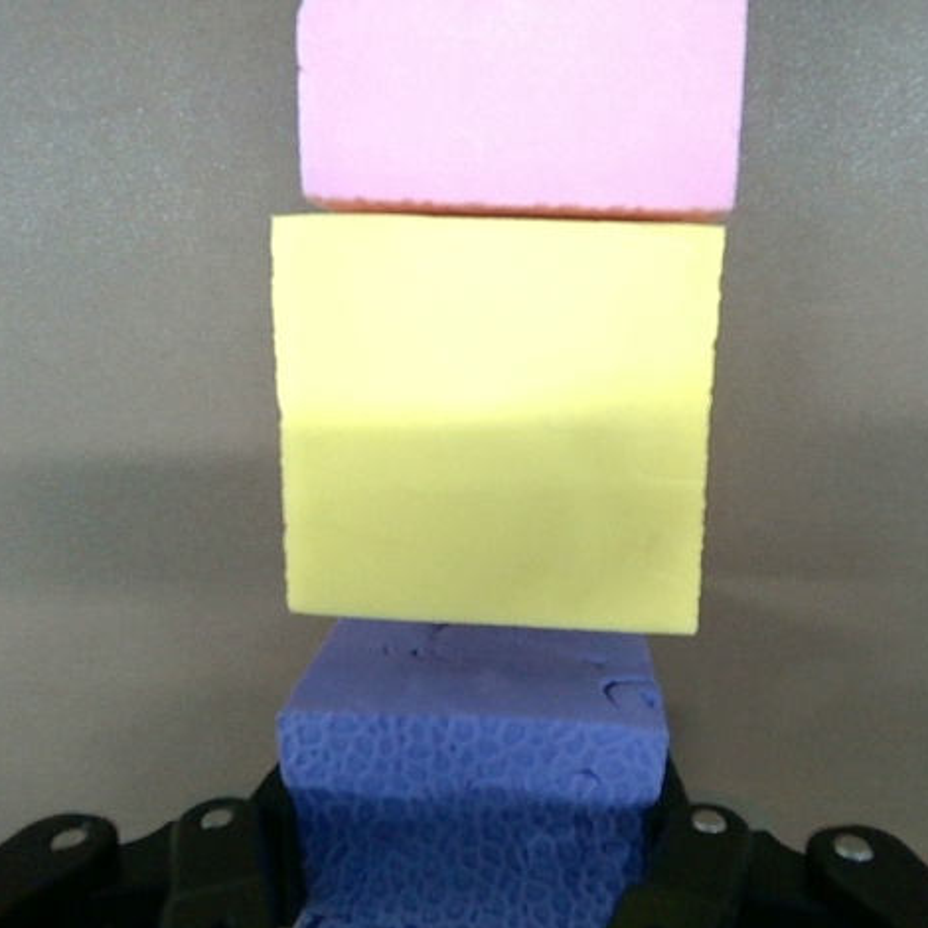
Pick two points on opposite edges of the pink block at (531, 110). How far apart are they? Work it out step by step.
True size ≈ 5.9 cm
Edges: (299, 110), (741, 110)
Size in the image = 741 - 299 = 442 px
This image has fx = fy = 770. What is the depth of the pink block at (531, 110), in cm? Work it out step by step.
Distance = focal length · true size / size in the image = 770 · 5.9 / 442 = 10.3 cm
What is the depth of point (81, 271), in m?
0.163
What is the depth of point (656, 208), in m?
0.104
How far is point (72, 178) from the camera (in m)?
0.158
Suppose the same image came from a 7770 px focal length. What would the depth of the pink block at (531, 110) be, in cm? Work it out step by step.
Distance = focal length · true size / size in the image = 7770 · 5.9 / 442 = 103.7 cm
